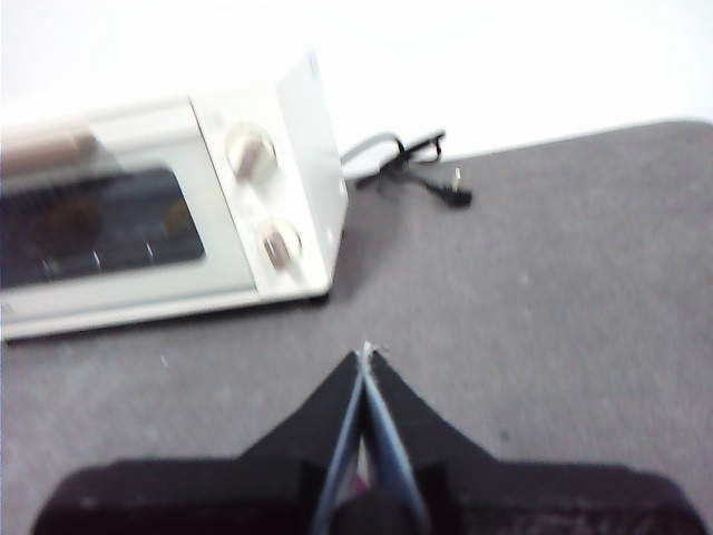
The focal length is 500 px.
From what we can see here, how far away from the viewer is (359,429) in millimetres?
117

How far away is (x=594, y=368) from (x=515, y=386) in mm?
55

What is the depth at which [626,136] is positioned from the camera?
0.716 meters

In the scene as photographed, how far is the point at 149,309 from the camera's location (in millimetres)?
462

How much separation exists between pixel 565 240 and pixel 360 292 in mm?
209

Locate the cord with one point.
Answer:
[394, 165]

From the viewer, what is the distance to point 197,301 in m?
0.456

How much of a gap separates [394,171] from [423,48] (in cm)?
16.9

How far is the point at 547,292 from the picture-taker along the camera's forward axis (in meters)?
0.427

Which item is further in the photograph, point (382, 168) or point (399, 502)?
point (382, 168)

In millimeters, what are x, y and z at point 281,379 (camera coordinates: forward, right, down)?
(392, -66, 89)

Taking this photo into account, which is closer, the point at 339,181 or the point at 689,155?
the point at 339,181

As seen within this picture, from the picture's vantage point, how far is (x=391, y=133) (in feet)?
2.448

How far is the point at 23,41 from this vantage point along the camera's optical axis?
69.0 cm

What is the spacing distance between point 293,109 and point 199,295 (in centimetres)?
18.5

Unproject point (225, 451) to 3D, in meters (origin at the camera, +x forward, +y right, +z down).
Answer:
(0.338, -0.094, 0.125)

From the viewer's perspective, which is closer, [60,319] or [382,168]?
[60,319]

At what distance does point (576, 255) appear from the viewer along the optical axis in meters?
0.468
